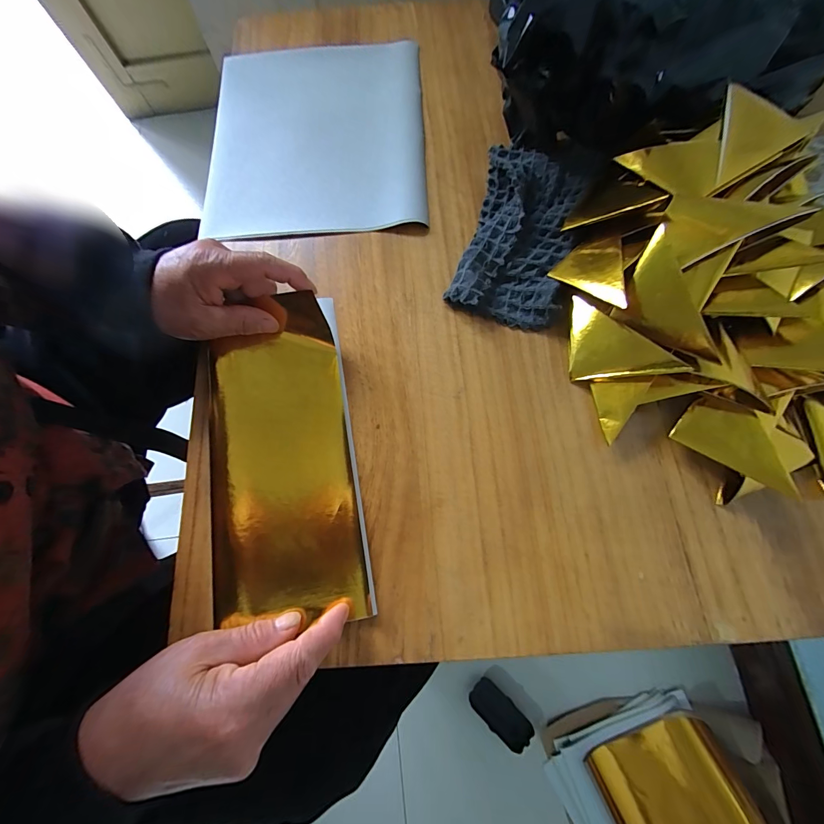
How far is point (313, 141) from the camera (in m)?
0.356
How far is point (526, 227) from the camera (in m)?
0.295
